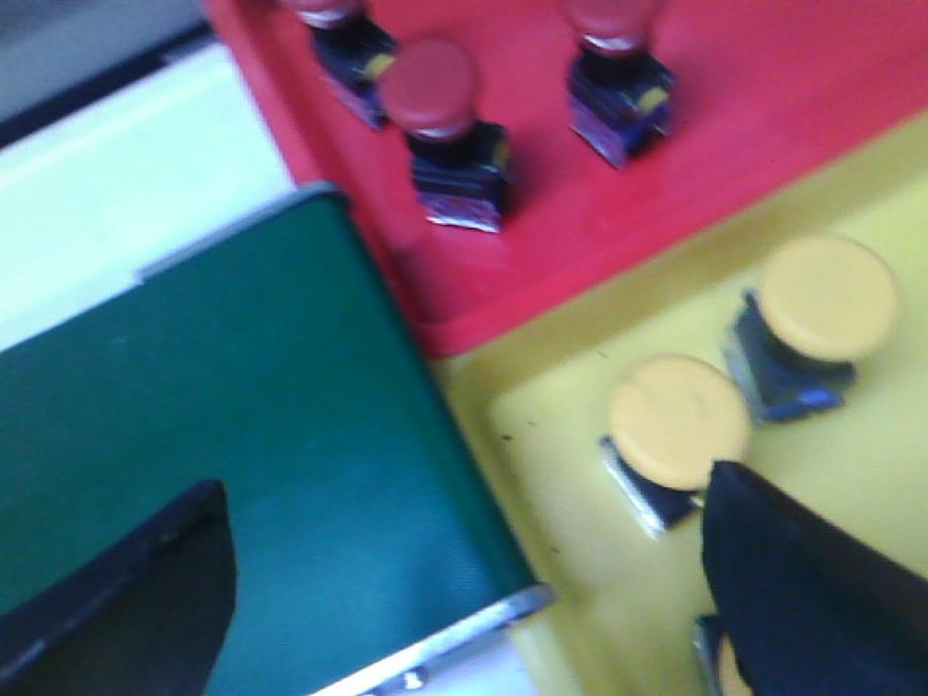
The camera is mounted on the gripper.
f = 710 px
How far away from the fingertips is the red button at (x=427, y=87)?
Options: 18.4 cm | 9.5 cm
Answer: 18.4 cm
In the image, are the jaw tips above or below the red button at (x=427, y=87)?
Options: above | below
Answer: below
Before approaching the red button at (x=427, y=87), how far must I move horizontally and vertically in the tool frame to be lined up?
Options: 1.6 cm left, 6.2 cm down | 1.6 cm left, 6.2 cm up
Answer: 1.6 cm left, 6.2 cm up
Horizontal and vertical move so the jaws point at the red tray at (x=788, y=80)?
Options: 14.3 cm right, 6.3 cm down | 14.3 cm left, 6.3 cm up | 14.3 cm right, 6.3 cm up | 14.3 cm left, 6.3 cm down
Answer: 14.3 cm right, 6.3 cm up
